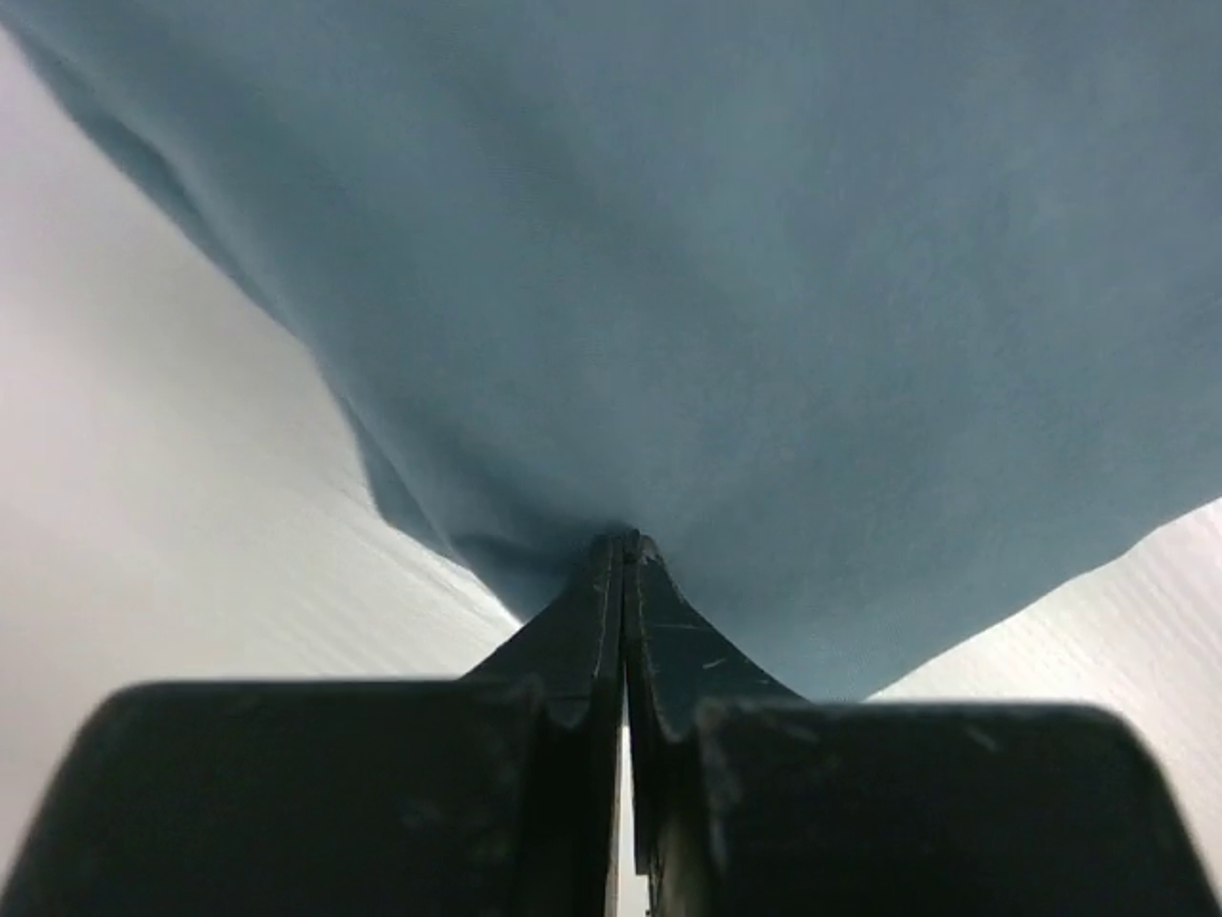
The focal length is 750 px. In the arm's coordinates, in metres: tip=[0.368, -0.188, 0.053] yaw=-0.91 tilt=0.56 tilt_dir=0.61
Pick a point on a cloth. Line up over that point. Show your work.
Cloth: pixel (825, 295)
Going straight down, the gripper lands at: (624, 528)
Error right in the image ~ 0.041 m
Error up in the image ~ 0.049 m
Image right, in the arm's axes = (cos(yaw), sin(yaw)) = (cos(-0.91), sin(-0.91)) = (0.614, -0.790)
Image up, in the arm's axes = (-sin(yaw), cos(yaw)) = (0.790, 0.614)
Move = error right * image right + error up * image up = 0.041 * (0.614, -0.790) + 0.049 * (0.790, 0.614) = (0.064, -0.002) m
Target = tip + move = (0.368, -0.188) + (0.064, -0.002) = (0.432, -0.190) m
Length of the move = sqrt(0.064**2 + (-0.002)**2) = 0.064 m
Already lined up (within 0.02 m)? 0.064 >= 0.02, so no
